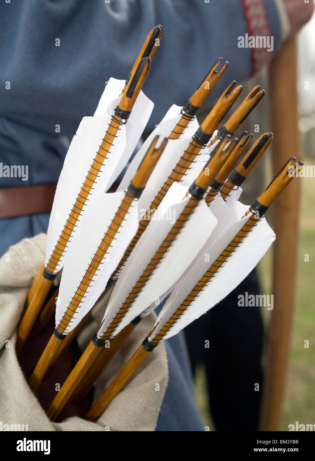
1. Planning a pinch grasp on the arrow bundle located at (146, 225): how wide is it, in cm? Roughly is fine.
15 cm.
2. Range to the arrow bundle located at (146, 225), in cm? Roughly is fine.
44 cm.
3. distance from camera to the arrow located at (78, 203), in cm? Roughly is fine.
44 cm.
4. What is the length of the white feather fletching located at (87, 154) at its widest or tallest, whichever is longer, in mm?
145 mm.
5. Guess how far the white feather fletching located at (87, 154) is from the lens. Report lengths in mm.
443 mm.
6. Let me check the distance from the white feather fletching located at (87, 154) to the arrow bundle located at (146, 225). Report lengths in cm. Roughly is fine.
7 cm.
